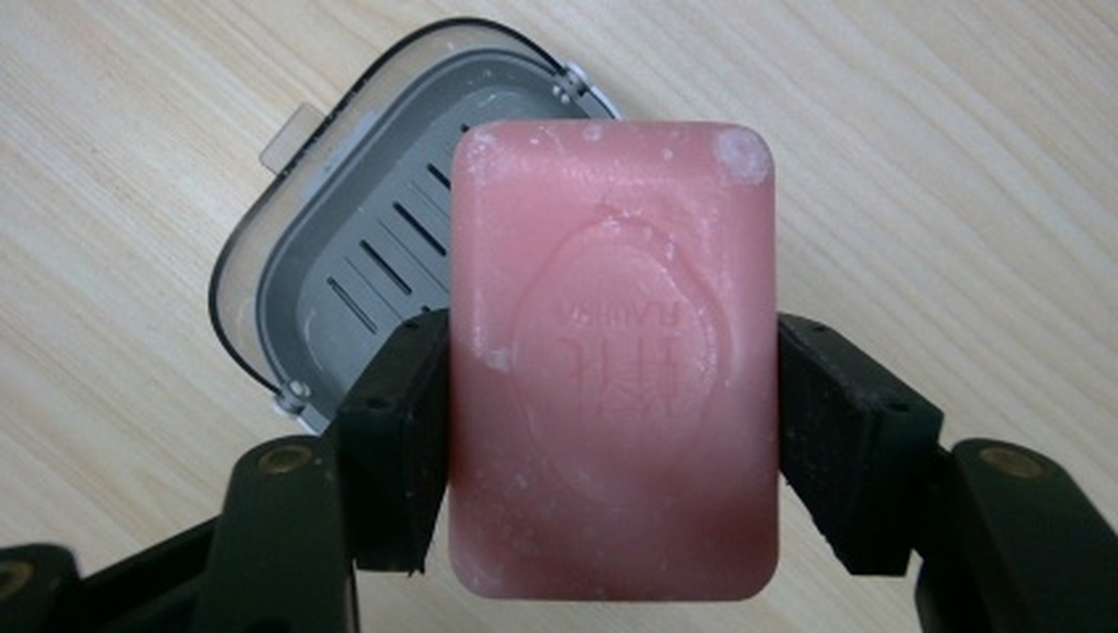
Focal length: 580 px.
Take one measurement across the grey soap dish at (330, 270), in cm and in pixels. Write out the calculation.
True span ≈ 12.5 cm
Edges: (238, 359), (523, 38)
Span in pixels = √((523 - 238)² + (359 - 38)²) = 429 px
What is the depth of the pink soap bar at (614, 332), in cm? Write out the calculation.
True span ≈ 7.1 cm
Edges: (614, 122), (614, 597)
Span in pixels = 597 - 122 = 475 px
Depth = focal length × true span / span in pixels = 580 × 7.1 / 475 = 8.7 cm
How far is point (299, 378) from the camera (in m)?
0.174
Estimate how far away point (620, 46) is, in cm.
20.4
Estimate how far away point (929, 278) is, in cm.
20.9
